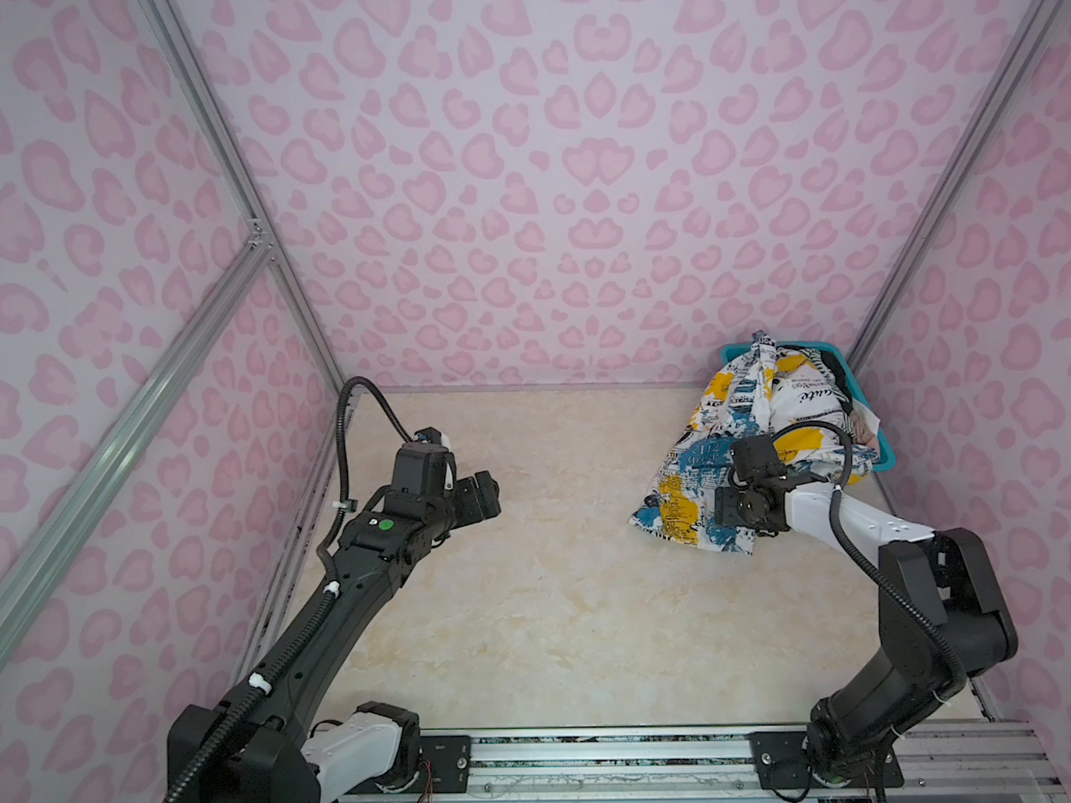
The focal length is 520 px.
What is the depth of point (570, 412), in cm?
119.4
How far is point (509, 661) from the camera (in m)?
0.84
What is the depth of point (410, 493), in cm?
61.3
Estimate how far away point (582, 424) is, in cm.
116.8
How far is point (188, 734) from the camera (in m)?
0.39
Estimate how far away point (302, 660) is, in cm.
44.6
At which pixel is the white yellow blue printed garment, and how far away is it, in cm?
(762, 390), 95.5 cm
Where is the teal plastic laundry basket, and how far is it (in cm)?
(728, 353), 115.9 cm
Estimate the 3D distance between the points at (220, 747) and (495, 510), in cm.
41.0
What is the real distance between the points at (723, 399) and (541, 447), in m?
0.39
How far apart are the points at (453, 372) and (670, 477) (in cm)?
56.5
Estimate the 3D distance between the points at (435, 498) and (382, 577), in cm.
13.5
